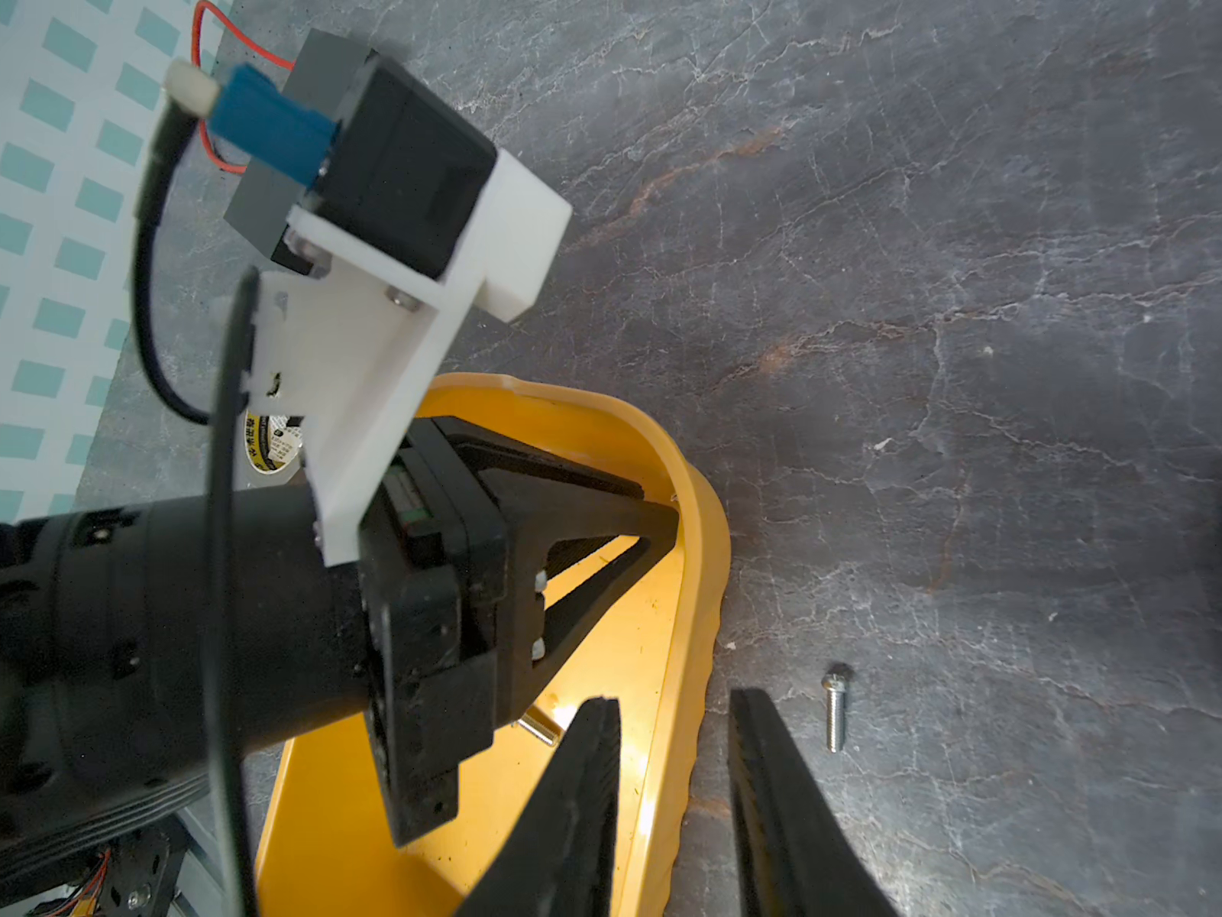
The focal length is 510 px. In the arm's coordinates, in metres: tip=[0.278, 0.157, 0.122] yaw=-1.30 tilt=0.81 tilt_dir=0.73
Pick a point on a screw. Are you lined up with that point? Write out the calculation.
Screw: pixel (835, 682)
Spot straight below the gripper: (802, 659)
Gap right in the picture ~ 0.012 m
Gap up in the picture ~ -0.005 m
Picture right, in the arm's axes = (cos(yaw), sin(yaw)) = (cos(-1.30), sin(-1.30)) = (0.267, -0.964)
Picture up, in the arm's axes = (-sin(yaw), cos(yaw)) = (0.964, 0.267)
Move = gap right * picture right + gap up * picture up = 0.012 * (0.267, -0.964) + (-0.005) * (0.964, 0.267) = (-0.002, -0.013) m
Target = tip + move = (0.278, 0.157) + (-0.002, -0.013) = (0.276, 0.144) m
Length of the move = sqrt((-0.002)**2 + (-0.013)**2) = 0.013 m
Lined up (within 0.02 m)? 0.013 < 0.02, so yes
